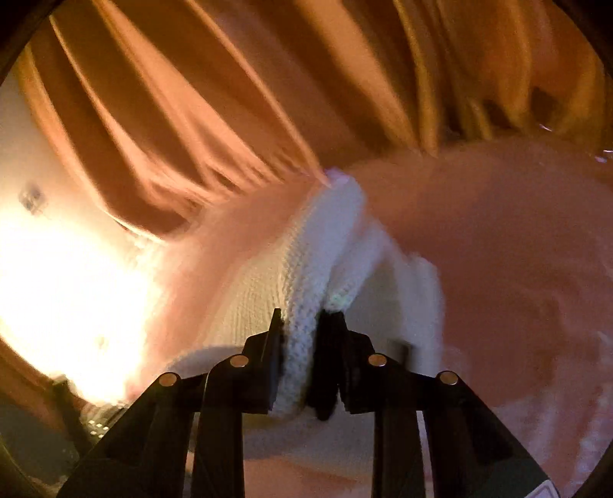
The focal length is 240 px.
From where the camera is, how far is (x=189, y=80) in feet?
1.201

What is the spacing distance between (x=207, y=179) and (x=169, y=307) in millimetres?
380

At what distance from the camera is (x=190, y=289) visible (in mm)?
508

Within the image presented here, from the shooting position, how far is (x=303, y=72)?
0.347 m

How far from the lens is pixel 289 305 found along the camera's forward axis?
0.105 m

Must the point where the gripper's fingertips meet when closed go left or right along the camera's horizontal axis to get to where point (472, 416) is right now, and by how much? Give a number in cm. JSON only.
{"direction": "right", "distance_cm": 5.0}

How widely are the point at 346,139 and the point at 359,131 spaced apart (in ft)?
0.108

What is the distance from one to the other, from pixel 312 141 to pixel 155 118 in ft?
1.431

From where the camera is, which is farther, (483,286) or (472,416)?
(483,286)

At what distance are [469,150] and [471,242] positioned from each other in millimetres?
226

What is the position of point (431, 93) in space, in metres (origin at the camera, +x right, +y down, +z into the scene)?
(0.225, -0.288, 0.298)

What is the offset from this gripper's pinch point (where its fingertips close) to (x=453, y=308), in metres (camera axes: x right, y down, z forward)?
(0.166, 0.020, 0.095)

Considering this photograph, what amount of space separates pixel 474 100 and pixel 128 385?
99.3 centimetres

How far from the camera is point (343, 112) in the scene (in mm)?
414

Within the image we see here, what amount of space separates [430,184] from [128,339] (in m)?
0.845

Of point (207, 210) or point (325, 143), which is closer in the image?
point (325, 143)

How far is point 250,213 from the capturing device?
578 millimetres

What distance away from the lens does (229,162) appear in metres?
0.578

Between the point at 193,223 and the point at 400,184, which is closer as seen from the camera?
the point at 400,184

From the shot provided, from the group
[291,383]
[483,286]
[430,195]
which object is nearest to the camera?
[291,383]

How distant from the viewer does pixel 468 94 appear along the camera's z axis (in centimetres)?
28.4

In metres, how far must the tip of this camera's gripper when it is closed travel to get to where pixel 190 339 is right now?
0.368

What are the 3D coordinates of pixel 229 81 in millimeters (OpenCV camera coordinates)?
(-155, -373, 383)

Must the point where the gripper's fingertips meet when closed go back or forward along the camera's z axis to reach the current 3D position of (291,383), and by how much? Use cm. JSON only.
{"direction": "back", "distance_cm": 4.0}

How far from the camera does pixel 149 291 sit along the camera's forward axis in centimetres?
63.9

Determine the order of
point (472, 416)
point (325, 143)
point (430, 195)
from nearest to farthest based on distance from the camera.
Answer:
point (472, 416) < point (430, 195) < point (325, 143)

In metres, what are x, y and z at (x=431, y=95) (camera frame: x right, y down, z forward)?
(0.225, -0.285, 0.301)
